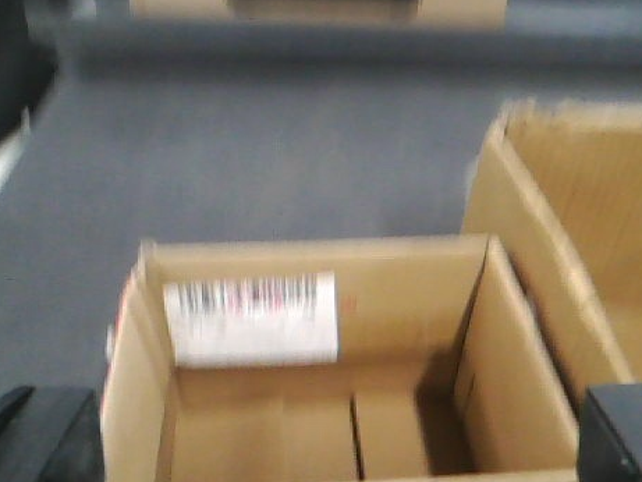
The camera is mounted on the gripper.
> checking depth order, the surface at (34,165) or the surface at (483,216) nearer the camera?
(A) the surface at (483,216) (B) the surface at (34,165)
A
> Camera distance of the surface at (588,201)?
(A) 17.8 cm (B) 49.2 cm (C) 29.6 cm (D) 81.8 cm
B
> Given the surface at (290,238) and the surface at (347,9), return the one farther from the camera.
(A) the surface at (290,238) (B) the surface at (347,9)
B
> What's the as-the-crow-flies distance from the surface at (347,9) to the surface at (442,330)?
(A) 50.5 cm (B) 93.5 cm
A
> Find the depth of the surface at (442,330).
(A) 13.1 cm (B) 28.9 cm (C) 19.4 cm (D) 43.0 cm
D
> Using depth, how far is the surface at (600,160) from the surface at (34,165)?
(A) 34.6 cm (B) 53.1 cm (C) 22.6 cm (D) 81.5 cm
B
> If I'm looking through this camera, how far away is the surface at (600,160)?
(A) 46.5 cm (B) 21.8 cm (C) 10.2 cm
A
